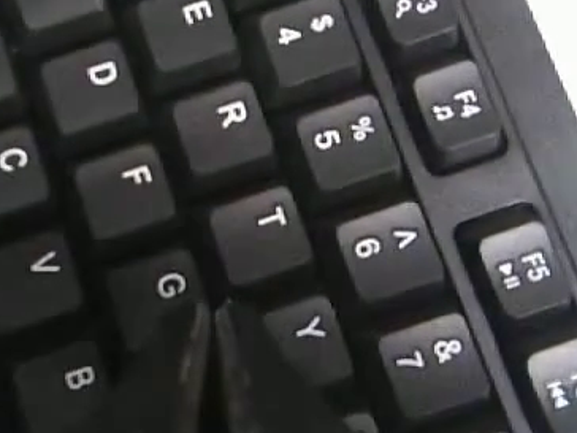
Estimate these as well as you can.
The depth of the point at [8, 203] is 12.6 cm.
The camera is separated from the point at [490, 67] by 13.6 cm.
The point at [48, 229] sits 12.7 cm from the camera.
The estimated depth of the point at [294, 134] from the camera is 13.1 cm.
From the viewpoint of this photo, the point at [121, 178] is 12.8 cm away.
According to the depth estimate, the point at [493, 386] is 13.0 cm from the camera.
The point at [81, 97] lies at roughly 12.9 cm from the camera.
